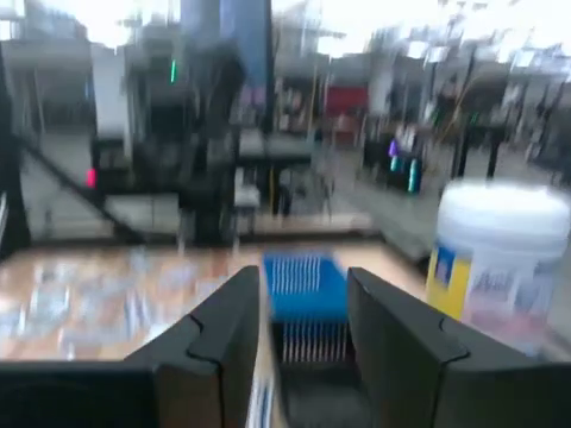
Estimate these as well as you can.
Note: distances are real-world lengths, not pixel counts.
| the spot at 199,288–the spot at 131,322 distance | 124 millimeters |
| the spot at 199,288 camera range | 594 millimeters |
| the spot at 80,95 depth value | 2901 millimeters |
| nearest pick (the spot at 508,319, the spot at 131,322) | the spot at 508,319 |
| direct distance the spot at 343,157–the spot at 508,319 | 4359 millimeters |
